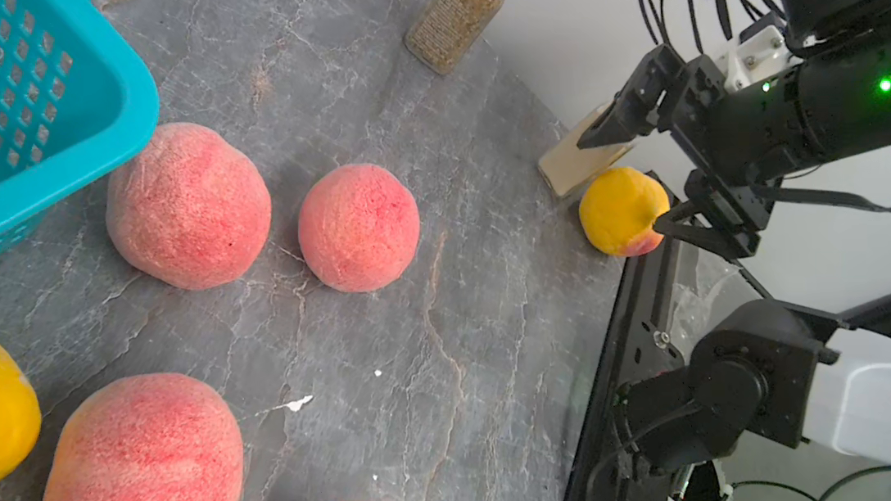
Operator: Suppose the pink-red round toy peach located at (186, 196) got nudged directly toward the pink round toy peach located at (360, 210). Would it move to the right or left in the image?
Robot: right
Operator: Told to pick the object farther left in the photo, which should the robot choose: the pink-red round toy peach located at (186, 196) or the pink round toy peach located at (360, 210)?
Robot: the pink-red round toy peach
